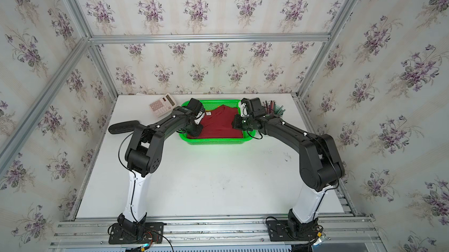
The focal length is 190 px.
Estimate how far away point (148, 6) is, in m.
0.882
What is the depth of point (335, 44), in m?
0.966
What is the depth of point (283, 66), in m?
1.145
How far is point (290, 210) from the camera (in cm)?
67.7
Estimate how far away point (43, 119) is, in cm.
71.8
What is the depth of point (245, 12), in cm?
90.9
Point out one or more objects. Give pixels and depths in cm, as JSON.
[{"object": "black oval case", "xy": [121, 127], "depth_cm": 103.2}, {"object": "aluminium front rail", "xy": [346, 229], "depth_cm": 77.2}]
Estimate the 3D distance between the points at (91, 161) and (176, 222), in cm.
54.3
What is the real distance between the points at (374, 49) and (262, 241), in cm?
87.3
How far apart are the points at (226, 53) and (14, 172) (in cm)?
100.4
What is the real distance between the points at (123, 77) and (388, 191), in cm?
135.2
